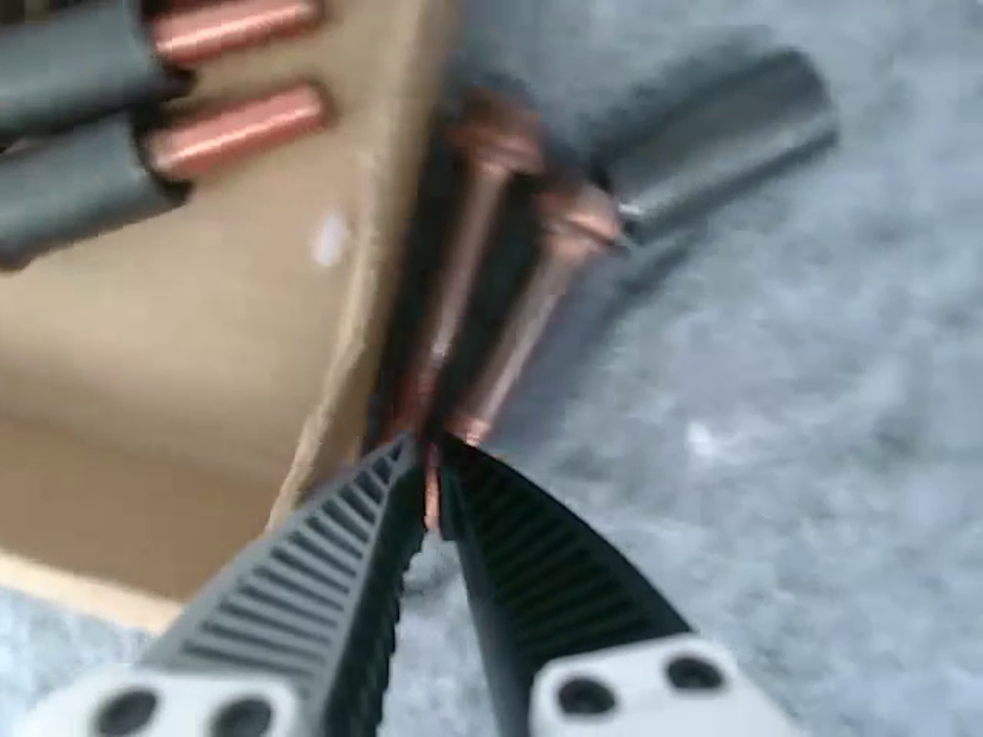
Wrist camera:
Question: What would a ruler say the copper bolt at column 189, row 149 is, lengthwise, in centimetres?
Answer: Approx. 3.4 centimetres.

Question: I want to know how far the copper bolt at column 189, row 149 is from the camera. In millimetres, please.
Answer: Approx. 126 millimetres.

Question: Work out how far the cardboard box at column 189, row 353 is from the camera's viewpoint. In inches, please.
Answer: Approx. 5.7 inches.

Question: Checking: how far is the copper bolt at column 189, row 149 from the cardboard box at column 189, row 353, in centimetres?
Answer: Approx. 4.1 centimetres.

